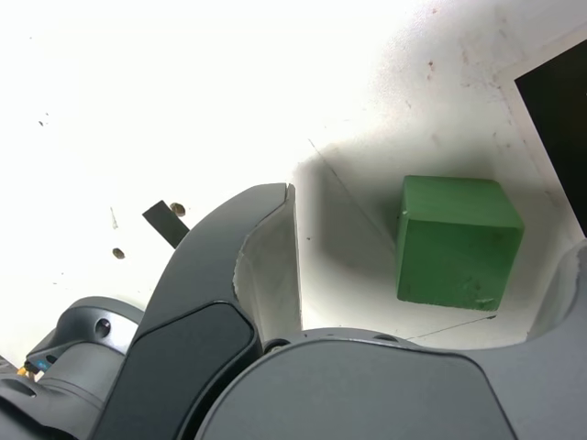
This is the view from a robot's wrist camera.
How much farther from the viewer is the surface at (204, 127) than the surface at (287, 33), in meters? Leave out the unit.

0.030

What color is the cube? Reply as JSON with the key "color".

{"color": "green"}

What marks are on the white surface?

Dark specks, smudges and thin lines

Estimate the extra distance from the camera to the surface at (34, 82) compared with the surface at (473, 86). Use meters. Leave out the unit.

0.043

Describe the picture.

A gray robot gripper is open around a block on a marked white surface, with dark flat pieces nearby.

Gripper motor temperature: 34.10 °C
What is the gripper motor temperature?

34.10 °C

